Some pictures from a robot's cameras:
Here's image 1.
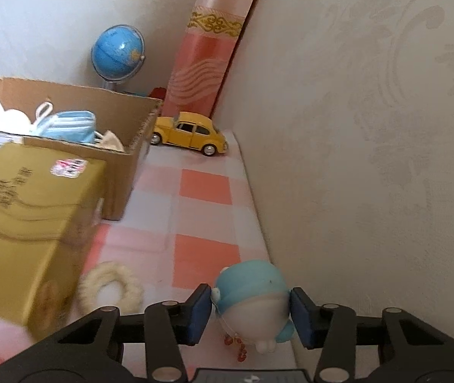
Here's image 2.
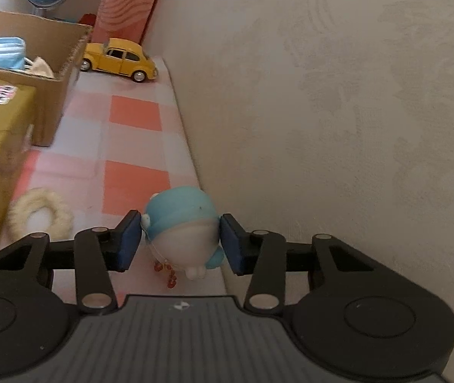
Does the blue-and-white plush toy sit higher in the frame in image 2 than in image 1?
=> Yes.
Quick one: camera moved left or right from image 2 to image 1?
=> Left.
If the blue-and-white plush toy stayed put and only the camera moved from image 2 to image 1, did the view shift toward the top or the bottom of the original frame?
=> The top.
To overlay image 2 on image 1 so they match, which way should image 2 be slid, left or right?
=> Right.
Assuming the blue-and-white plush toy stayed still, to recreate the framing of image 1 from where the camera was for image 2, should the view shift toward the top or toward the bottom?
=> Toward the top.
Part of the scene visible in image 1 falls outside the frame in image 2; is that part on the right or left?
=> Left.
